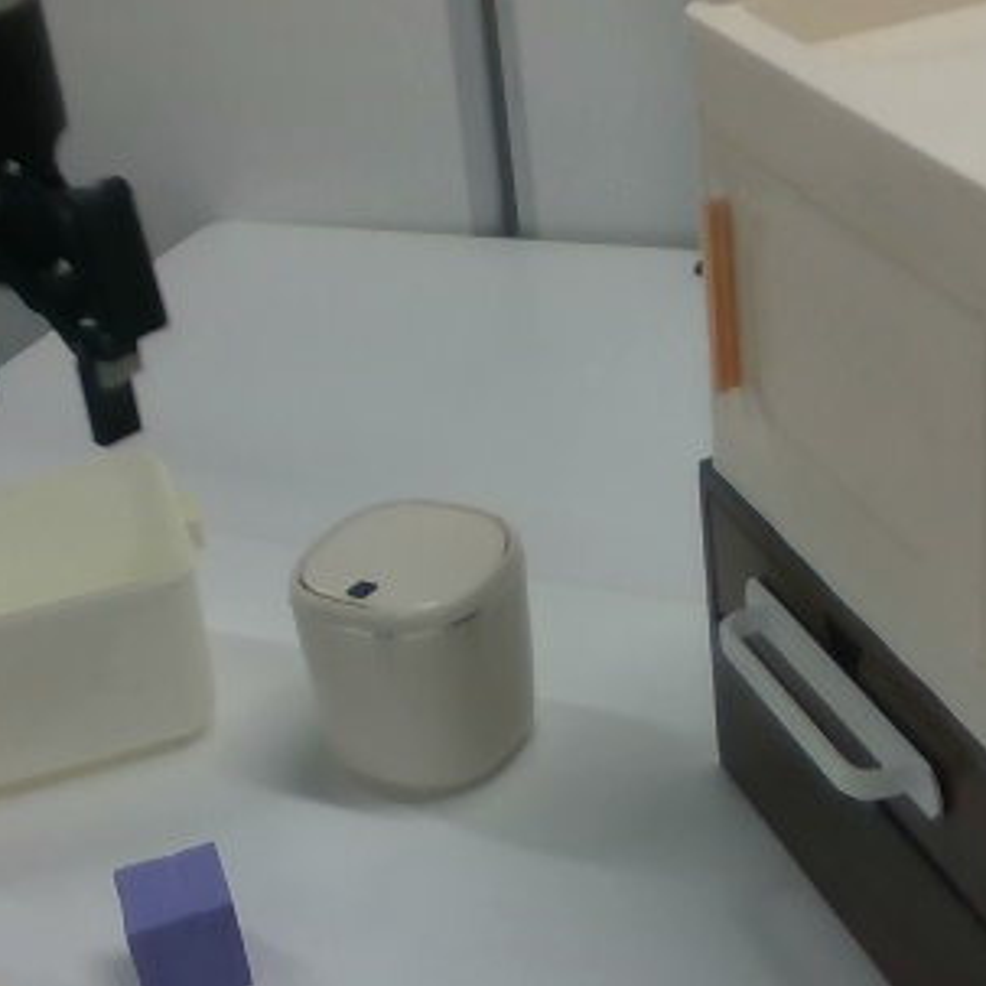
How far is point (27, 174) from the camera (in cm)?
73.8
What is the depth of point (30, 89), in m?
0.730
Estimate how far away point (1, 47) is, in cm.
71.6
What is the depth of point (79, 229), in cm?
72.7
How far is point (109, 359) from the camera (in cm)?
76.4
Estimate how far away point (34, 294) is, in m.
0.755
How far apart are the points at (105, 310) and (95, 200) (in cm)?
4.0
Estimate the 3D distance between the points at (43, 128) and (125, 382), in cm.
10.0
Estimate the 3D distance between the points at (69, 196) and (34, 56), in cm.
5.6
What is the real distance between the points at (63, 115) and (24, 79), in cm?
2.8
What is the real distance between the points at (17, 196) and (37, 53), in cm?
5.2
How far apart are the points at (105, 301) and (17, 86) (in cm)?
8.3
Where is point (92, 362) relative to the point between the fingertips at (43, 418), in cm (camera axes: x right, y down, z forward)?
2.9, -1.5, -5.0
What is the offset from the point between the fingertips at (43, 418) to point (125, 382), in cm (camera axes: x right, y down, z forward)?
4.1, -0.8, -4.4
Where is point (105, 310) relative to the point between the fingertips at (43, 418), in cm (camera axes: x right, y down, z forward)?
3.9, -3.0, -7.8
